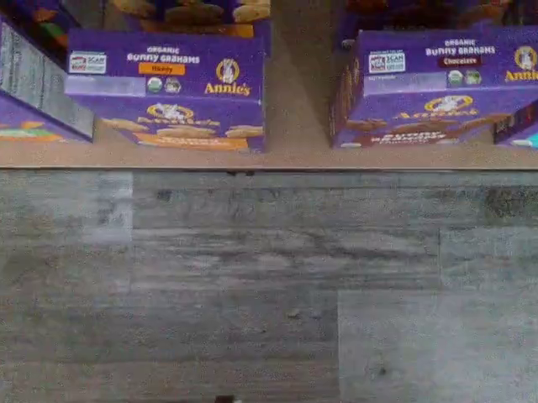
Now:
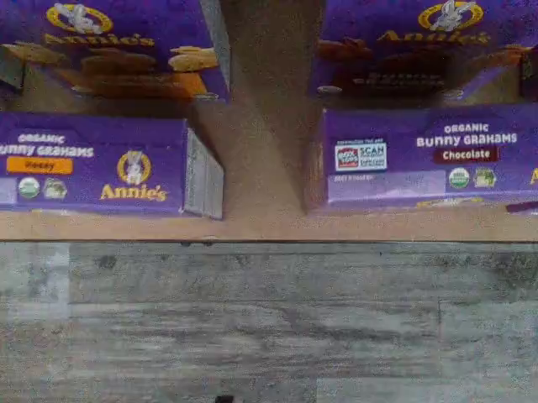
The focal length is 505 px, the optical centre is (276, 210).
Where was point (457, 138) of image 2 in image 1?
[454, 49]
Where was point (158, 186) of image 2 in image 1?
[244, 84]
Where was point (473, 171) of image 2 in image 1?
[465, 72]
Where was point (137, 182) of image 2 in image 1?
[230, 81]
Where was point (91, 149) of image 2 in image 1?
[197, 58]
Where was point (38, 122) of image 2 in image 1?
[159, 39]
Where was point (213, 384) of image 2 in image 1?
[251, 295]
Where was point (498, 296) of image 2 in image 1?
[488, 222]
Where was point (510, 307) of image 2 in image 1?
[498, 231]
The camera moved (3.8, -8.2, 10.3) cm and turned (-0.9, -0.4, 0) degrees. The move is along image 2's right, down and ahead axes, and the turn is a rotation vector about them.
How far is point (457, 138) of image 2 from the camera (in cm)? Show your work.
Match in image 1: (454, 49)
Lens distortion: small
With the camera's turn undone = (454, 49) rotated by (0.9, 0.4, 0) degrees = (459, 40)
Shift in y = 40 - 138 = -98 px
Pixels from centre = 40 - 210 = -170 px
Depth = (focal length * move down - pixels from centre * move ahead) / shift = (505 * (-8.2) - (-170) * 10.3) / (-98) = (-4141 - (-1751)) / (-98) = -2390 / (-98) = 24.4 cm
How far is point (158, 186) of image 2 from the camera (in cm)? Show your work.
Match in image 1: (244, 84)
Lens distortion: small
With the camera's turn undone = (244, 84) rotated by (0.9, 0.4, 0) degrees = (247, 76)
Shift in y = 76 - 186 = -110 px
Pixels from centre = 76 - 210 = -134 px
Depth = (focal length * move down - pixels from centre * move ahead) / shift = (505 * (-8.2) - (-134) * 10.3) / (-110) = (-4141 - (-1380.2)) / (-110) = -2760.8 / (-110) = 25.1 cm
